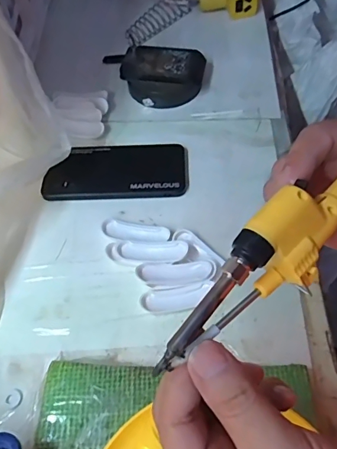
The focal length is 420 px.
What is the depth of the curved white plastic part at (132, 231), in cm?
44.0
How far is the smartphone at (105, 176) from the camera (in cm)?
48.5
